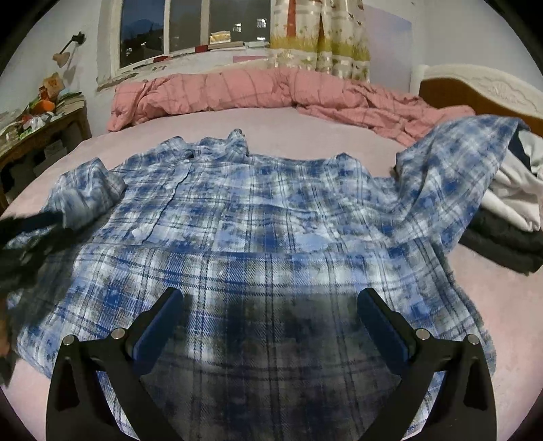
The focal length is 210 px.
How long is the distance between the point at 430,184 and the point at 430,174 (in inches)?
0.77

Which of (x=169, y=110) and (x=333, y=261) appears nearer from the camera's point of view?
(x=333, y=261)

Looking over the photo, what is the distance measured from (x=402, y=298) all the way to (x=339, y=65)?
1.226m

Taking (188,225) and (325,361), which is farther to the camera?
(188,225)

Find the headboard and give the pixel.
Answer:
(481,91)

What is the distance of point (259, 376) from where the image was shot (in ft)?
0.321

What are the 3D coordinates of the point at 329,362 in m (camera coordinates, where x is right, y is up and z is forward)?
(0.035, -0.080, 0.103)

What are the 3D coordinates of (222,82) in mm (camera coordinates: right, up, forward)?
(-213, 656, 752)

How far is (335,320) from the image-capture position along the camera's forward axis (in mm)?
120

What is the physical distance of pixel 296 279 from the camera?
13.5cm

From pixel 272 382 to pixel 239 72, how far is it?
3.513ft

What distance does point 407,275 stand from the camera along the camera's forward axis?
136 mm

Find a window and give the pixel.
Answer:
(190, 26)

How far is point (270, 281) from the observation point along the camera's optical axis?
0.439ft

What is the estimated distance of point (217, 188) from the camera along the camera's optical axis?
27.8 cm

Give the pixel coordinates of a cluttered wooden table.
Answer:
[37,129]

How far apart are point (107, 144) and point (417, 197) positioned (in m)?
0.899

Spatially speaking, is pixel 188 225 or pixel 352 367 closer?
pixel 352 367

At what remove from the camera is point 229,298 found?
0.412 ft

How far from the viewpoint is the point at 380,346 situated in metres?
0.074

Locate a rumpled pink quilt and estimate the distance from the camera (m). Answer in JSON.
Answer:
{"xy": [271, 91], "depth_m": 0.797}
